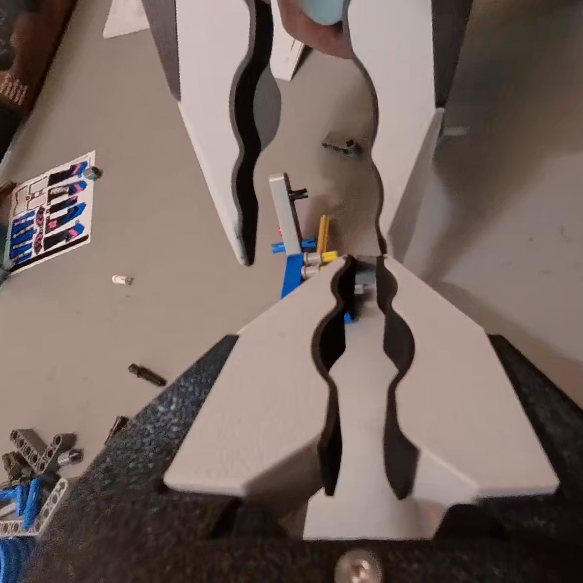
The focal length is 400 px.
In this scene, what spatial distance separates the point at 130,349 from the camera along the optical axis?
0.826 ft

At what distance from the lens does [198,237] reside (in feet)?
0.834

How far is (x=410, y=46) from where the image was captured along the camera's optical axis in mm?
117

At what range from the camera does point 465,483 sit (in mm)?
59

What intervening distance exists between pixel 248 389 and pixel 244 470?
1.9cm

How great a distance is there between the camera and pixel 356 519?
0.161m

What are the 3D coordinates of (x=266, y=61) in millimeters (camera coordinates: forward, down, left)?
(145, -80, 6)

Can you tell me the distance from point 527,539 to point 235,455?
48 millimetres

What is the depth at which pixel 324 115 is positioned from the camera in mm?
236

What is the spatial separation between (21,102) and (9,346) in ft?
0.693

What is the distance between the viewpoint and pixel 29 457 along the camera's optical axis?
25.1 cm

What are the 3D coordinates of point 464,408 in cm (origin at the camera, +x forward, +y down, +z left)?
(7.1, 2.3, -3.4)

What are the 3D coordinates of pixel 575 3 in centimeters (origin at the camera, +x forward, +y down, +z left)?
(18.0, -14.5, -14.4)

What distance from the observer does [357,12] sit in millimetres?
118

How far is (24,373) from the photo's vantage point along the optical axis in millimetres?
289
